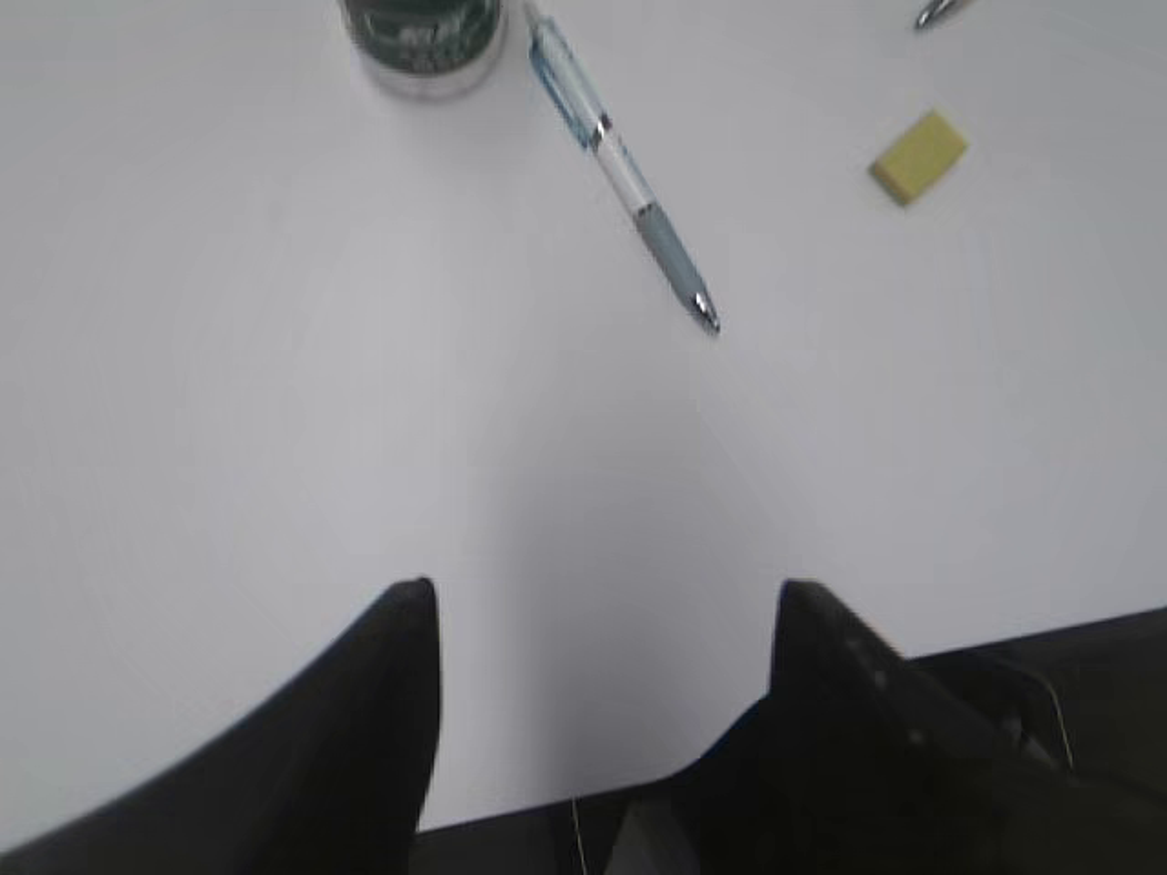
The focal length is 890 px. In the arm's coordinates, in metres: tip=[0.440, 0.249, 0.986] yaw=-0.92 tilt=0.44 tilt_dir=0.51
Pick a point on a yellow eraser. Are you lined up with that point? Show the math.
Yellow eraser: pixel (921, 155)
Spot straight below the gripper: (554, 535)
Offset right in the image ≈ 0.142 m
Offset up in the image ≈ 0.151 m
Image right, in the arm's axes = (cos(yaw), sin(yaw)) = (cos(-0.92), sin(-0.92)) = (0.606, -0.796)
Image up, in the arm's axes = (-sin(yaw), cos(yaw)) = (0.796, 0.606)
Move = offset right × image right + offset up × image up = 0.142 × (0.606, -0.796) + 0.151 × (0.796, 0.606) = (0.206, -0.022) m
Target = tip + move = (0.440, 0.249) + (0.206, -0.022) = (0.646, 0.227) m
Distance to move = √(0.206² + (-0.022)²) = 0.207 m
Lined up (within 0.02 m)? 0.207 ≥ 0.02, so no
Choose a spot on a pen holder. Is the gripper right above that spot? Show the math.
Pen holder: pixel (427, 50)
Spot straight below the gripper: (554, 535)
Offset right in the image ≈ -0.047 m
Offset up in the image ≈ 0.169 m
Image right, in the arm's axes = (cos(yaw), sin(yaw)) = (cos(-0.92), sin(-0.92)) = (0.606, -0.796)
Image up, in the arm's axes = (-sin(yaw), cos(yaw)) = (0.796, 0.606)
Move = offset right × image right + offset up × image up = -0.047 × (0.606, -0.796) + 0.169 × (0.796, 0.606) = (0.106, 0.140) m
Target = tip + move = (0.440, 0.249) + (0.106, 0.140) = (0.546, 0.389) m
Distance to move = √(0.106² + 0.140²) = 0.176 m
Lined up (within 0.02 m)? 0.176 ≥ 0.02, so no
